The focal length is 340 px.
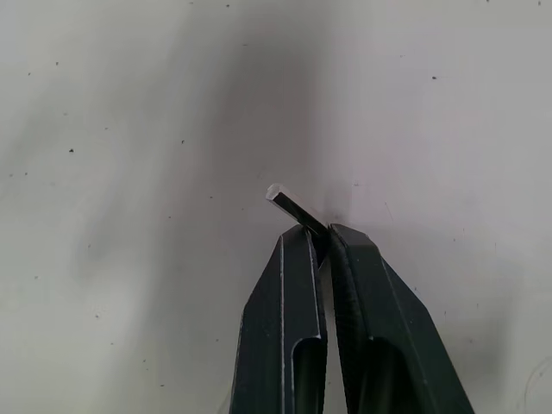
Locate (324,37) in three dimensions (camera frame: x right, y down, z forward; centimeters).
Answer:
(1.7, -5.5, 11.0)

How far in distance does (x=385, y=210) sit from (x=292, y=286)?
0.152 feet

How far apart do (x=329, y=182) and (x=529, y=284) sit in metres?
0.062

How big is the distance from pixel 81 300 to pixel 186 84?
0.075 metres

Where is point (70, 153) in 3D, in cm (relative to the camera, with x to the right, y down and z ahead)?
(-6.5, -1.7, 11.0)

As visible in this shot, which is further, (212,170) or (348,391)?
(212,170)

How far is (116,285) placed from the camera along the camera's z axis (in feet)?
0.329

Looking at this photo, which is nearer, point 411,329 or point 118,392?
point 411,329

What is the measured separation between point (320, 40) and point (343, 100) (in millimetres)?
22

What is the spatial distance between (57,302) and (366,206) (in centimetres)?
9.7

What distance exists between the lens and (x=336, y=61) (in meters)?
0.108

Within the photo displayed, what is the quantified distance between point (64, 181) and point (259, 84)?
7.0 cm

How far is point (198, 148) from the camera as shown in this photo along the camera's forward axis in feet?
0.352

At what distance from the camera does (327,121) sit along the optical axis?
0.106 meters

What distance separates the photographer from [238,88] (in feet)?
0.362

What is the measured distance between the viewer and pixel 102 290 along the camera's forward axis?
100mm

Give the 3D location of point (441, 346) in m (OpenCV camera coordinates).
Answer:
(0.031, 0.025, 0.061)

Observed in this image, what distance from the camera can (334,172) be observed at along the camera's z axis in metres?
0.104

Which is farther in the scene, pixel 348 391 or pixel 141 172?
pixel 141 172

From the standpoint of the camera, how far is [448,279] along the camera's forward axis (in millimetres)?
95

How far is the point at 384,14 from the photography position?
10.9 cm
